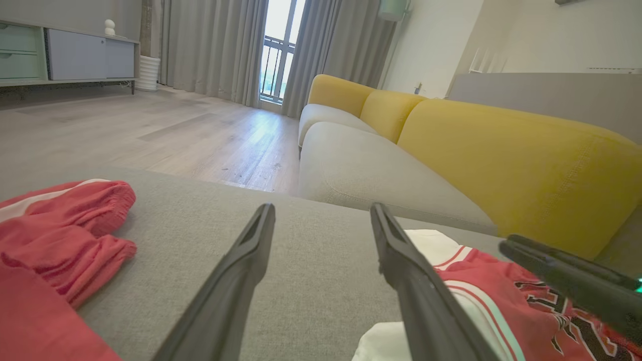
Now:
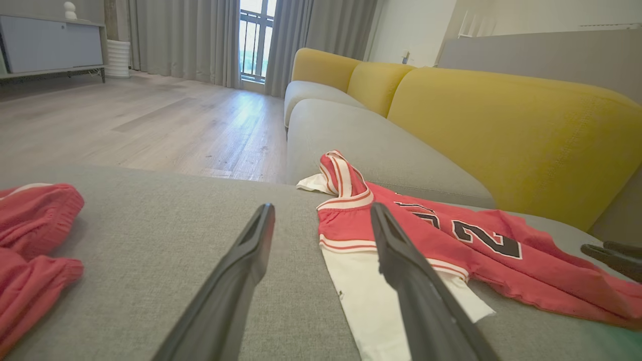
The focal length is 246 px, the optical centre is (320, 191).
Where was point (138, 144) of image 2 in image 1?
[160, 153]
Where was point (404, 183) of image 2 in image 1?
[408, 205]
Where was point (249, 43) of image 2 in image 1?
[270, 66]
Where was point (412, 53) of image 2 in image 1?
[424, 84]
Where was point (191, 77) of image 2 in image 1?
[213, 94]
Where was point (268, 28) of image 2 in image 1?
[289, 54]
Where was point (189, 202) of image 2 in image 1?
[218, 206]
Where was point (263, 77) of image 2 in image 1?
[280, 98]
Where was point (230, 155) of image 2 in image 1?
[245, 170]
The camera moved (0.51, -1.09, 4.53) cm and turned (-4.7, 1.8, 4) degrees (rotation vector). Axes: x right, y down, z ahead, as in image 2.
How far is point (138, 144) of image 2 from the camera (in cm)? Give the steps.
Match in image 1: (160, 153)
Lens distortion: small
With the camera's turn undone = (160, 153) rotated by (4.7, -1.8, -4) degrees = (143, 143)
Shift in x = 143 - 138 = 5 px, too small to triangulate
Depth ~ 121.8 cm
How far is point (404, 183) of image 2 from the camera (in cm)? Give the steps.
Match in image 1: (408, 205)
Lens distortion: small
With the camera's turn undone = (408, 205) rotated by (4.7, -1.8, -4) degrees = (399, 179)
Shift in x = 399 - 404 = -5 px, too small to triangulate
Depth ~ 61.4 cm
